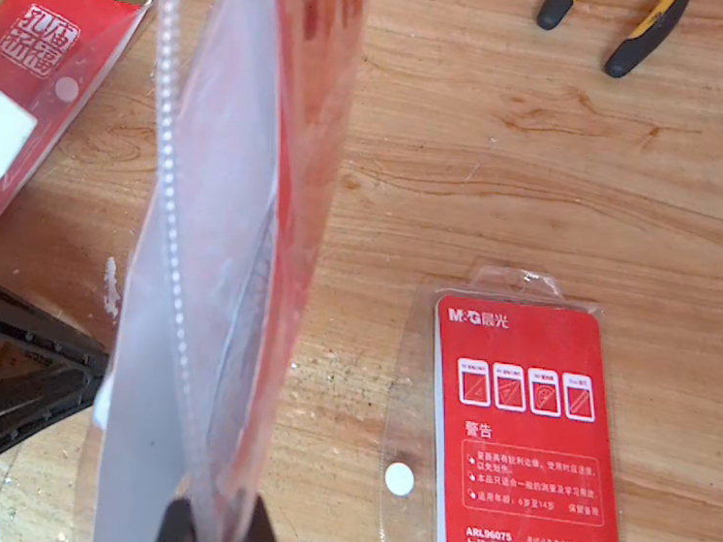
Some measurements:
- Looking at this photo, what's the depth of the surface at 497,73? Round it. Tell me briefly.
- The camera is 39 cm from the surface at 497,73.
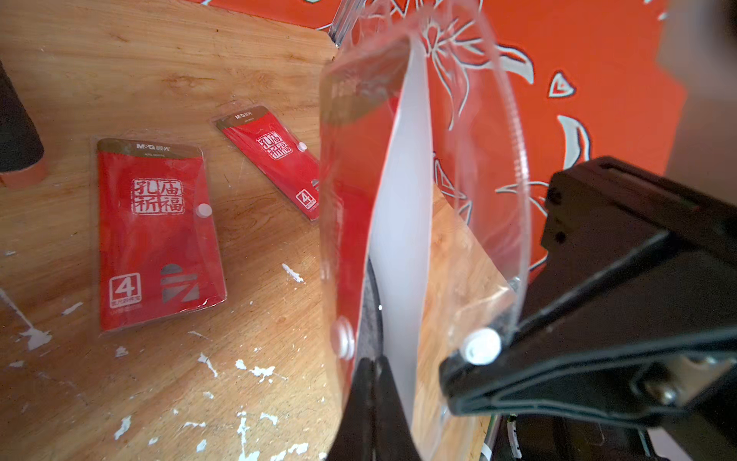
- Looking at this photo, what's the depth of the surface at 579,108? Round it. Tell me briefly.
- The camera is 44 cm from the surface at 579,108.
